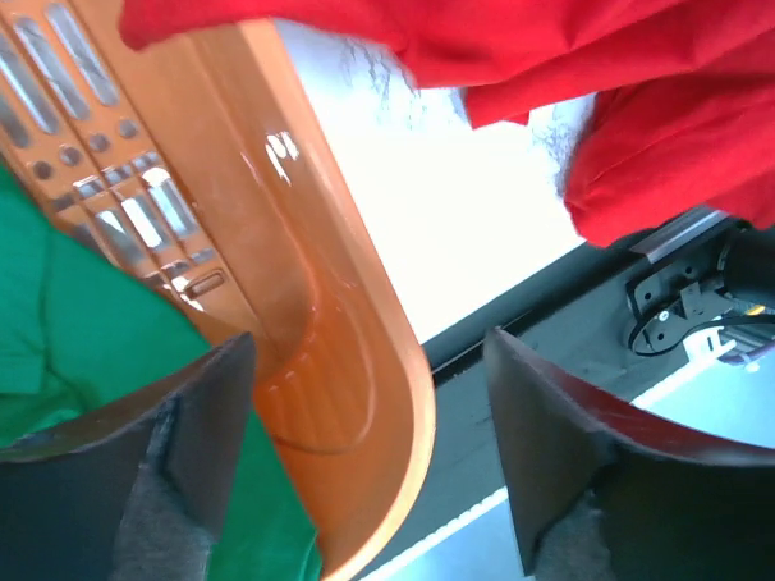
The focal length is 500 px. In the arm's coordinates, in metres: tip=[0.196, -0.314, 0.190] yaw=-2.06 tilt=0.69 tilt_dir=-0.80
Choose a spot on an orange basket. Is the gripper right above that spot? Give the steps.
Orange basket: at (179, 156)
Going straight down, the gripper lands at: (305, 254)
Error right in the image: about -0.066 m
Error up in the image: about 0.058 m
Image right, in the arm's axes = (cos(yaw), sin(yaw)) = (cos(-2.06), sin(-2.06)) = (-0.470, -0.883)
Image up, in the arm's axes = (-sin(yaw), cos(yaw)) = (0.883, -0.470)
Move = error right * image right + error up * image up = -0.066 * (-0.470, -0.883) + 0.058 * (0.883, -0.470) = (0.082, 0.031) m
Goal = tip + move = (0.196, -0.314) + (0.082, 0.031) = (0.278, -0.283) m
Distance to move = sqrt(0.082^2 + 0.031^2) = 0.088 m
Lined up (within 0.02 m)? 0.088 >= 0.02, so no
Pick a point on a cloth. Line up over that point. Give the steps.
Cloth: at (60, 333)
Going straight down, the gripper lands at: (305, 254)
Error right in the image: about -0.134 m
Error up in the image: about -0.034 m
Image right, in the arm's axes = (cos(yaw), sin(yaw)) = (cos(-2.06), sin(-2.06)) = (-0.470, -0.883)
Image up, in the arm's axes = (-sin(yaw), cos(yaw)) = (0.883, -0.470)
Move = error right * image right + error up * image up = -0.134 * (-0.470, -0.883) + (-0.034) * (0.883, -0.470) = (0.033, 0.134) m
Goal = tip + move = (0.196, -0.314) + (0.033, 0.134) = (0.229, -0.180) m
Distance to move = sqrt(0.033^2 + 0.134^2) = 0.138 m
Lined up to begin with (within 0.02 m)? 0.138 >= 0.02, so no
